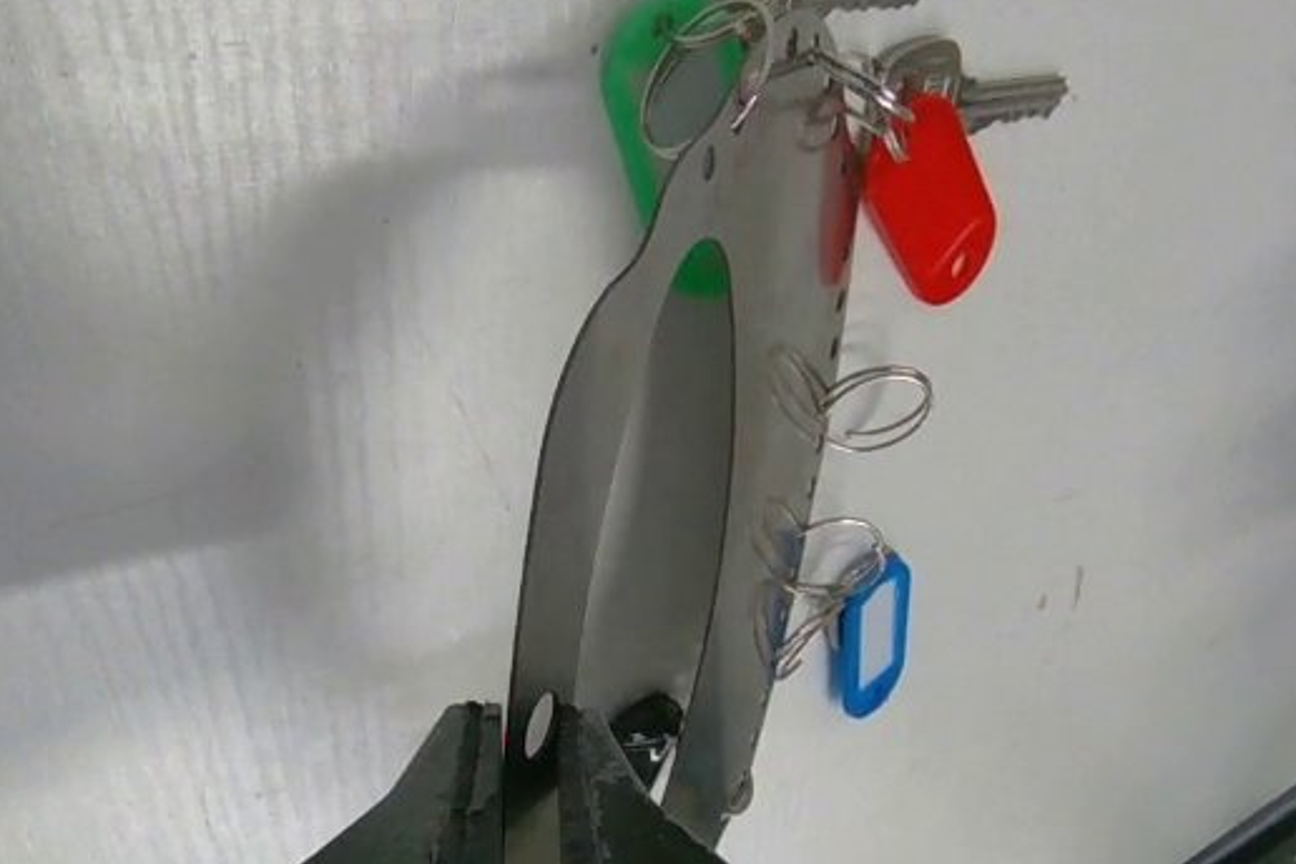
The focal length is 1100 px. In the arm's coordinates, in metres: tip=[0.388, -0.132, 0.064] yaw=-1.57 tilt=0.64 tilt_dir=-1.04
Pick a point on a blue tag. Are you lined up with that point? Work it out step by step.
Blue tag: pixel (860, 691)
Going straight down, the gripper lands at: (385, 577)
Error right in the image ≈ 0.120 m
Error up in the image ≈ -0.068 m
Image right, in the arm's axes = (cos(yaw), sin(yaw)) = (cos(-1.57), sin(-1.57)) = (0.001, -1.000)
Image up, in the arm's axes = (-sin(yaw), cos(yaw)) = (1.000, 0.001)
Move = error right × image right + error up × image up = 0.120 × (0.001, -1.000) + (-0.068) × (1.000, 0.001) = (-0.068, -0.120) m
New position = tip + move = (0.388, -0.132) + (-0.068, -0.120) = (0.320, -0.252) m
Length of the move = √((-0.068)² + (-0.120)²) = 0.138 m
Lined up (within 0.02 m)? 0.138 ≥ 0.02, so no
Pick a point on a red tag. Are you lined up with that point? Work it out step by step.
Red tag: pixel (925, 194)
Going straight down, the gripper lands at: (385, 577)
Error right in the image ≈ 0.104 m
Error up in the image ≈ 0.052 m
Image right, in the arm's axes = (cos(yaw), sin(yaw)) = (cos(-1.57), sin(-1.57)) = (0.001, -1.000)
Image up, in the arm's axes = (-sin(yaw), cos(yaw)) = (1.000, 0.001)
Move = error right × image right + error up × image up = 0.104 × (0.001, -1.000) + 0.052 × (1.000, 0.001) = (0.052, -0.104) m
New position = tip + move = (0.388, -0.132) + (0.052, -0.104) = (0.440, -0.236) m
Length of the move = √(0.052² + (-0.104)²) = 0.116 m
Lined up (within 0.02 m)? 0.116 ≥ 0.02, so no
